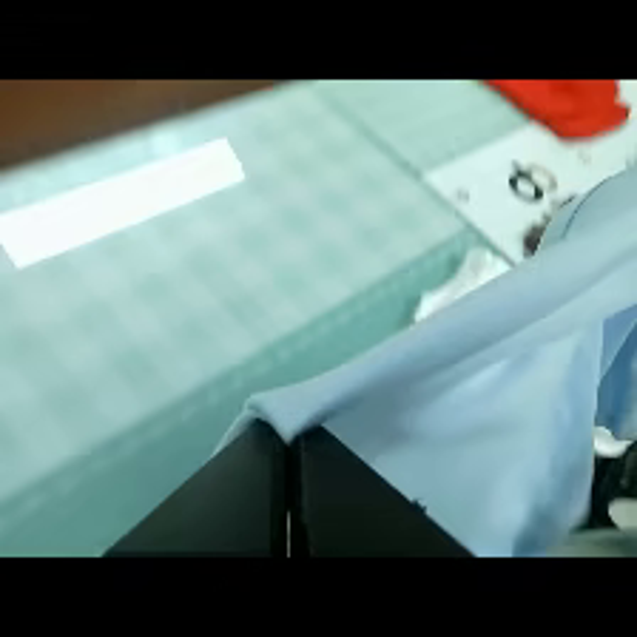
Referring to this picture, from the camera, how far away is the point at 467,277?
88.9cm

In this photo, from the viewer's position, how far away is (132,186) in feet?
2.684

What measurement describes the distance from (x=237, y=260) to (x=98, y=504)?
0.325 meters

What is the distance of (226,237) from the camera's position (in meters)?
0.818

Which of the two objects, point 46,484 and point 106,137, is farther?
point 106,137

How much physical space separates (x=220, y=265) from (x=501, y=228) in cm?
43.0

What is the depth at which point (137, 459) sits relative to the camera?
2.115 feet

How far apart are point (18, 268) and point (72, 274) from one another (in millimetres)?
54

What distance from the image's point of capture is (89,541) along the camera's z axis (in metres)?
0.592

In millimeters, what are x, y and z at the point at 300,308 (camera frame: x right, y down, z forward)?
(4, -24, 794)

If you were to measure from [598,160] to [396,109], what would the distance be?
1.198 ft

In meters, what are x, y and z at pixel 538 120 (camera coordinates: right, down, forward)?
(0.407, -0.352, 1.148)

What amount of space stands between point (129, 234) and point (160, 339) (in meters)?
0.142

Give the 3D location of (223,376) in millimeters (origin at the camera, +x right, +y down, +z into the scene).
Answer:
(-78, 50, 719)

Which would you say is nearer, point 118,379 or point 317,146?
point 118,379

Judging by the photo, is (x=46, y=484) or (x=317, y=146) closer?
(x=46, y=484)

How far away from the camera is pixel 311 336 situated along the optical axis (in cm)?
77.7

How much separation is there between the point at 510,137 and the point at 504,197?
14.4 cm

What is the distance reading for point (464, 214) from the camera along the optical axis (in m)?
0.968

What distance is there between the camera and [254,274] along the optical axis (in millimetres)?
800

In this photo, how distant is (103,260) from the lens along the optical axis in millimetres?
750
